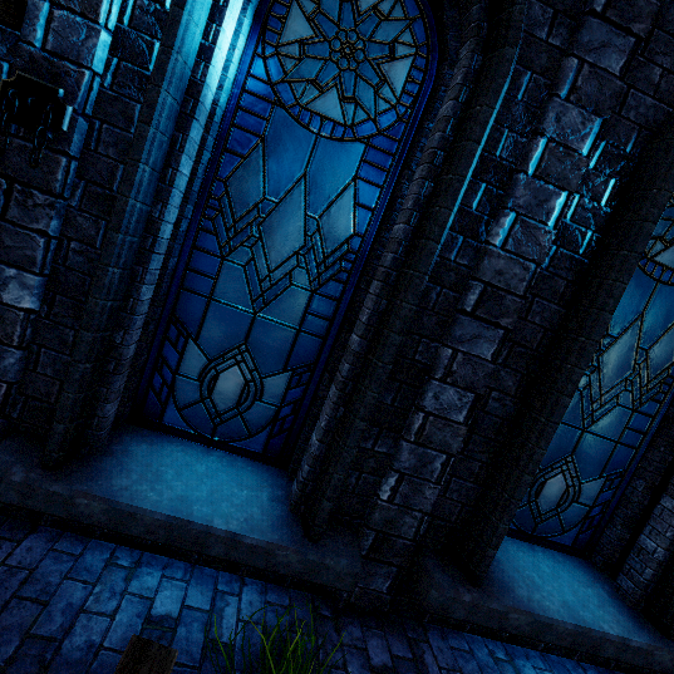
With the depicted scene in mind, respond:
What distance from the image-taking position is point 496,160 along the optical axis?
8.79ft

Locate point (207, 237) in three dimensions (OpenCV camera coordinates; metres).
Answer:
(-0.95, -0.72, 2.88)

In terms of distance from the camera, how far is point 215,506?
2646mm

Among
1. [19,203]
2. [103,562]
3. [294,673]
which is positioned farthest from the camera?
[103,562]

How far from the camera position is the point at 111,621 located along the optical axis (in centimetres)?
228

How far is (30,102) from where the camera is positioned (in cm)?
213

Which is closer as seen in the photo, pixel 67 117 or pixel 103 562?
pixel 67 117

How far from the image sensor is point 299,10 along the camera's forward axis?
8.85 feet

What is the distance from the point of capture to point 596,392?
3.58 m

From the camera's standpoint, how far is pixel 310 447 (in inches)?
115

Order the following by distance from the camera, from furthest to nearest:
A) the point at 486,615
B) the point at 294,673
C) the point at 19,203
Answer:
the point at 486,615, the point at 19,203, the point at 294,673

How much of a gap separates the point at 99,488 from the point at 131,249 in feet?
4.85

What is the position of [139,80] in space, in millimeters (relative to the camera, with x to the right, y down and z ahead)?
(-1159, -1501, 2288)

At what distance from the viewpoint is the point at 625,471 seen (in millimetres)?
3779

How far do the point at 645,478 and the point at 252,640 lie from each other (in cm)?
352

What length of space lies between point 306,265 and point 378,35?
1.64m

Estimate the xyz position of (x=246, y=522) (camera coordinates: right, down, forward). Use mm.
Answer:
(-604, 1231, 2630)

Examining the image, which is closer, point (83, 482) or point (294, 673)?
point (294, 673)

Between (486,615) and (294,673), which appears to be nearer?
(294,673)

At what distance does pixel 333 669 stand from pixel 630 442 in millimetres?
3104

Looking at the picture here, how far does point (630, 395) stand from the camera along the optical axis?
3.64 metres

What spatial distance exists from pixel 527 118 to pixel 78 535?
4155mm

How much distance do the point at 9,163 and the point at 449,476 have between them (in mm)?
3524
